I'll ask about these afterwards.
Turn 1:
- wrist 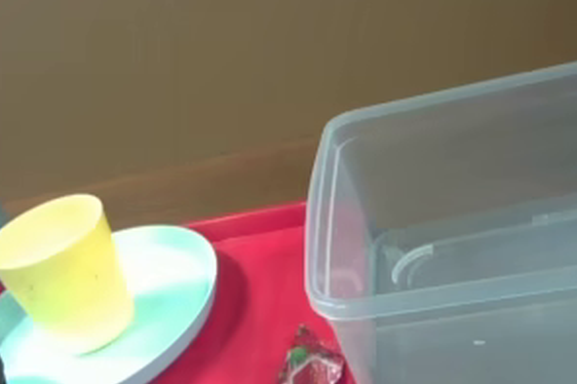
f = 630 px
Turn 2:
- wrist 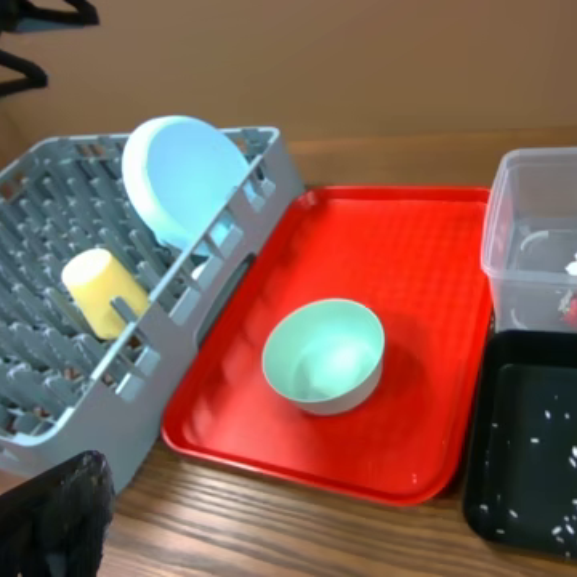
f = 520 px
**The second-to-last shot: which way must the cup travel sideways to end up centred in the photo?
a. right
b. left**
a. right

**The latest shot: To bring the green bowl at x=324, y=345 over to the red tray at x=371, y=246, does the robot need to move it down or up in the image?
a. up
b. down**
a. up

